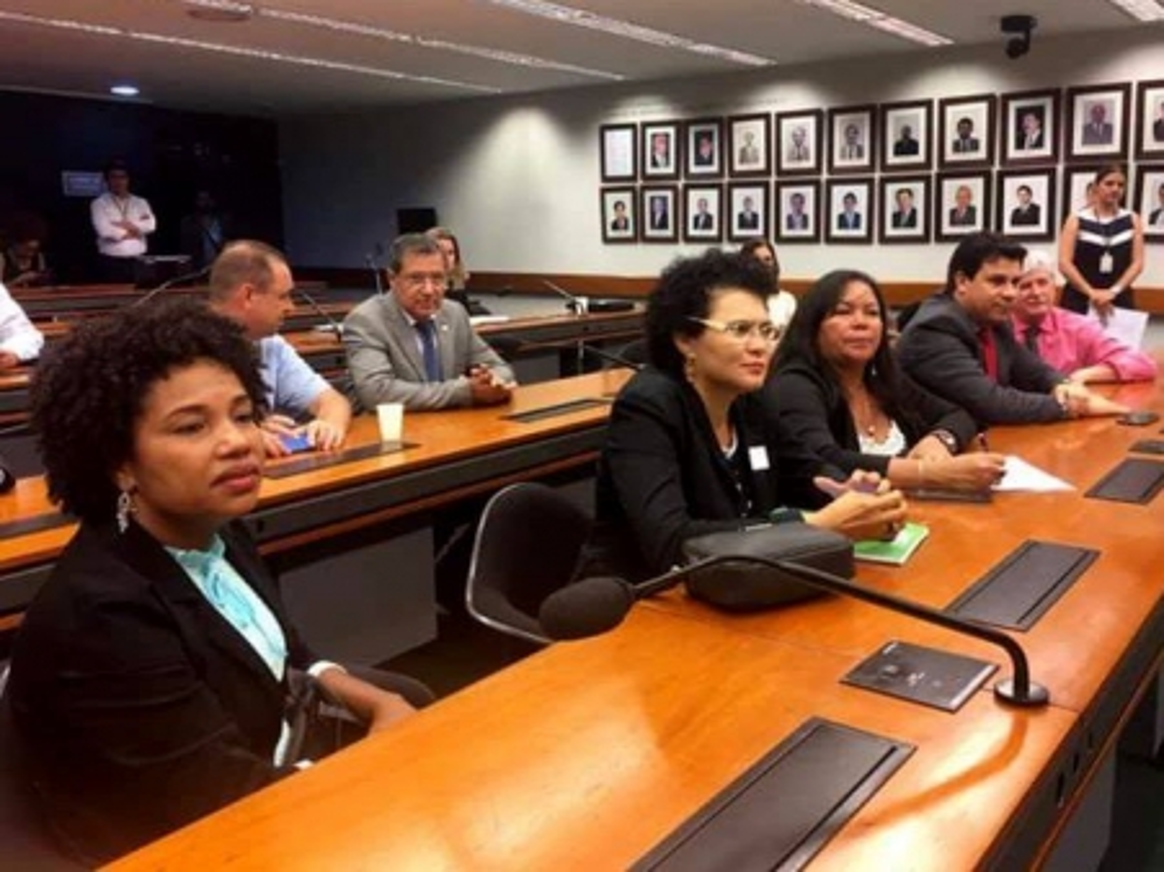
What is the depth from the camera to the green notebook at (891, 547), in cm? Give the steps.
Edge pixels: (855, 558), (929, 529)
True span across the view: about 13.8 cm
Apparent span = sqrt((929 - 855)^2 + (558 - 529)^2) = 79 px
Focal length: about 1080 px
Depth = focal length * true span / apparent span = 1080 * 13.8 / 79 = 188.7 cm
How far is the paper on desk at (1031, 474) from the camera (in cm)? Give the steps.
Edge pixels: (993, 486), (1074, 488)
True span across the view: about 17.9 cm
Apparent span = sqrt((1074 - 993)^2 + (488 - 486)^2) = 81 px
Depth = focal length * true span / apparent span = 1080 * 17.9 / 81 = 238.7 cm
